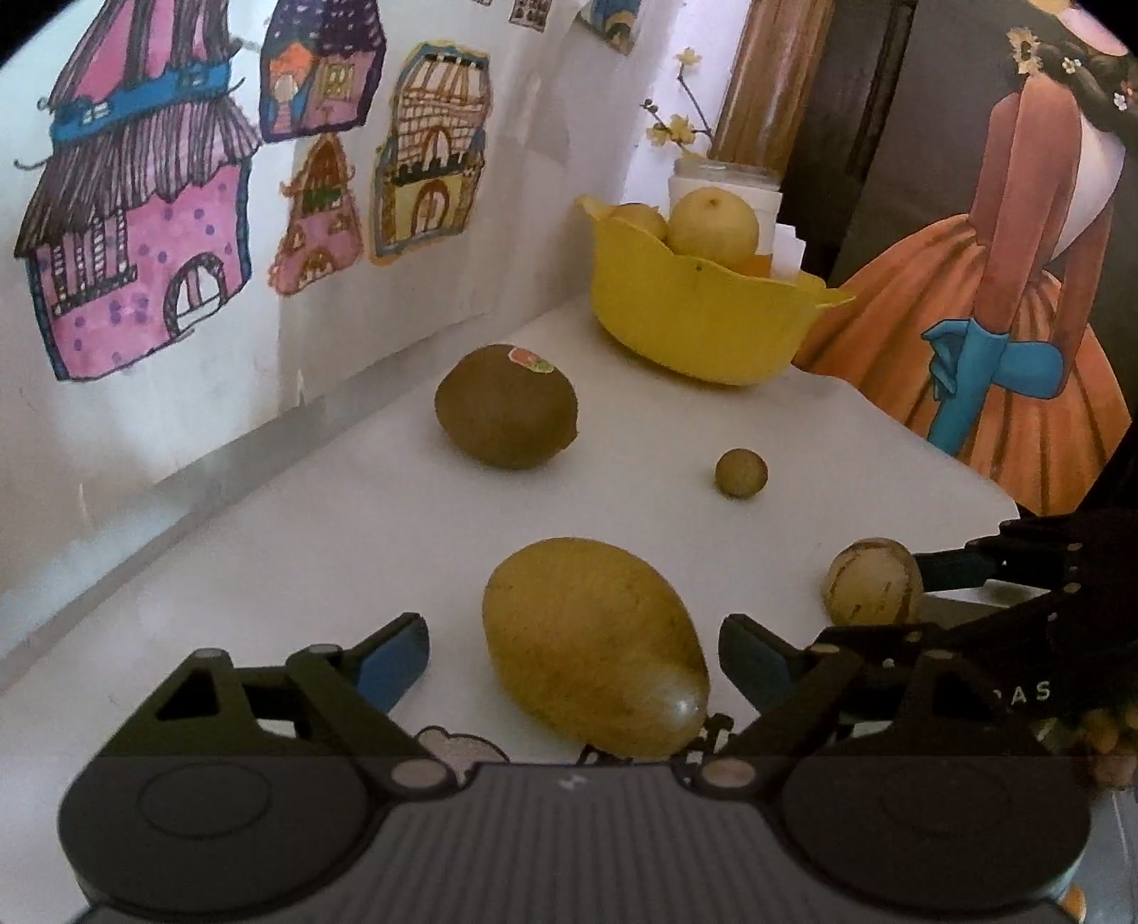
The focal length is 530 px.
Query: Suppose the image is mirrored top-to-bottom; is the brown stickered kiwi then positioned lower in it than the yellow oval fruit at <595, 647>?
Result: Yes
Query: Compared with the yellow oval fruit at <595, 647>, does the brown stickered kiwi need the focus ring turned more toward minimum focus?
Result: No
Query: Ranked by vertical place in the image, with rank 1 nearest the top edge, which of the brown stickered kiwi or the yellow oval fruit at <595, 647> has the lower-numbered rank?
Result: The brown stickered kiwi
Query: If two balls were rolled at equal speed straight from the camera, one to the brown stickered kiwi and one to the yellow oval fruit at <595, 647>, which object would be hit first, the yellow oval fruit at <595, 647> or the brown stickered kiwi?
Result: The yellow oval fruit
